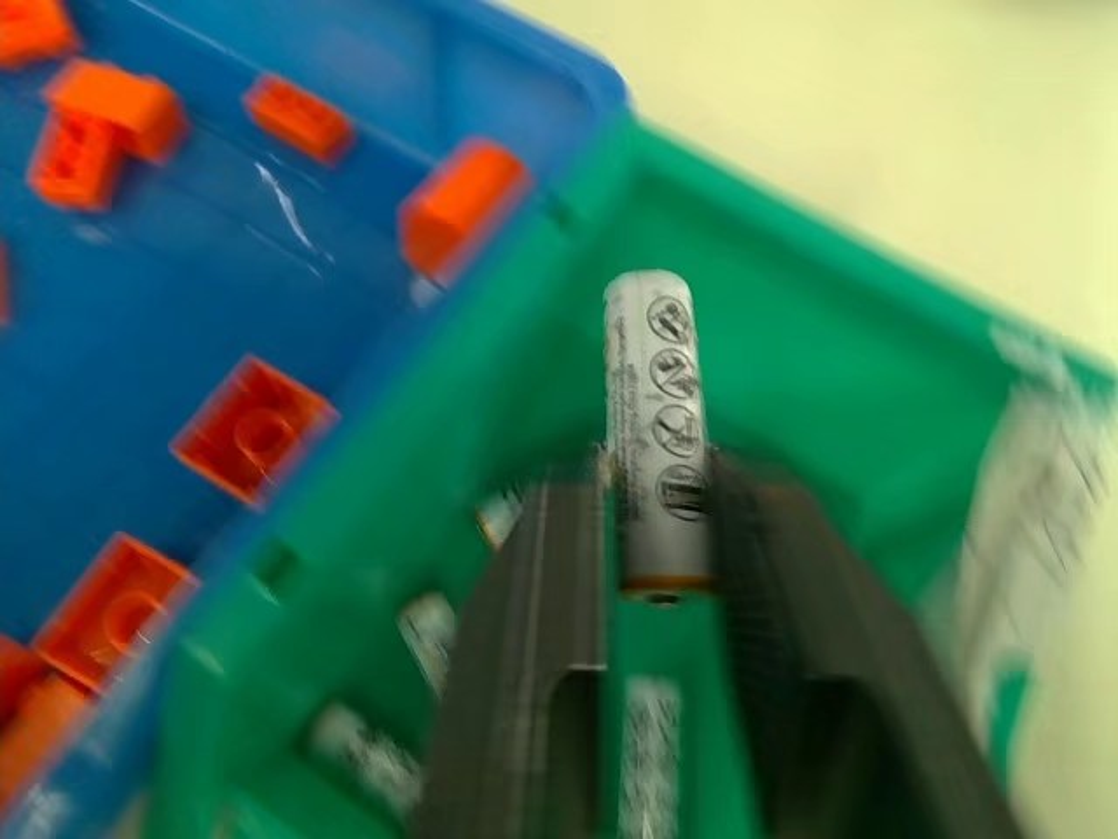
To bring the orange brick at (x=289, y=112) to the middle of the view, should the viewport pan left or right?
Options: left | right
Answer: left
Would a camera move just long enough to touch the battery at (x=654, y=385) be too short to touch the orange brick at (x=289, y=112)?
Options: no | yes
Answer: yes
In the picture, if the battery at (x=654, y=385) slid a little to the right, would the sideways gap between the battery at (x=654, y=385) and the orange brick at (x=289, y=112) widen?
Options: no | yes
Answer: yes
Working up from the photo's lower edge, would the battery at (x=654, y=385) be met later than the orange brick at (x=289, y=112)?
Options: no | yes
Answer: no
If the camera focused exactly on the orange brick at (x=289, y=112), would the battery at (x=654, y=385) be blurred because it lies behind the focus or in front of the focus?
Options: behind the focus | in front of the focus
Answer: in front of the focus
